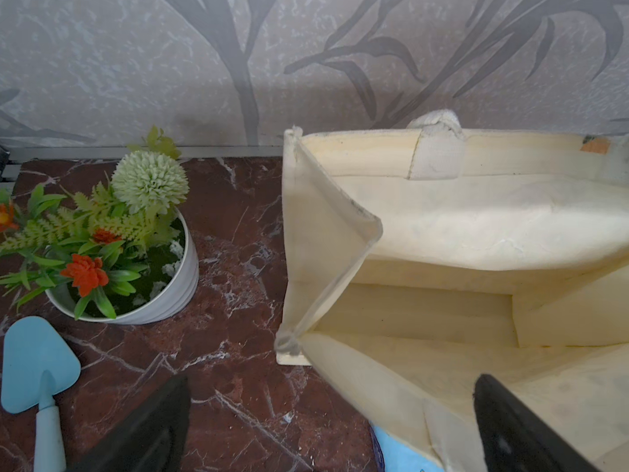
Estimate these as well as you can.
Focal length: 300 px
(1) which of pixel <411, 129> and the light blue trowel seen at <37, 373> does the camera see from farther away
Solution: The light blue trowel seen at <37, 373>
